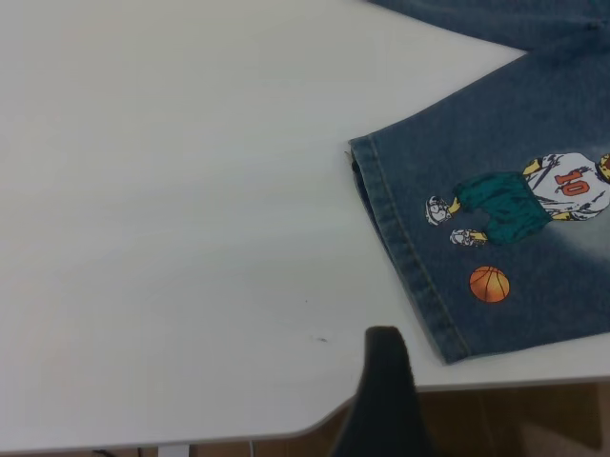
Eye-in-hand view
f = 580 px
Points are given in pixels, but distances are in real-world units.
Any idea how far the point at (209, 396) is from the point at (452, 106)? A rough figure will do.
roughly 12 inches
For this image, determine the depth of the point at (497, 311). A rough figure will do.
roughly 16 inches
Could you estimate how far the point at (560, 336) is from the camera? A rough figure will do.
roughly 15 inches
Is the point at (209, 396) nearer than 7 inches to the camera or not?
no
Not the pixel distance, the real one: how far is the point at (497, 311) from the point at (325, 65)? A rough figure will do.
roughly 10 inches
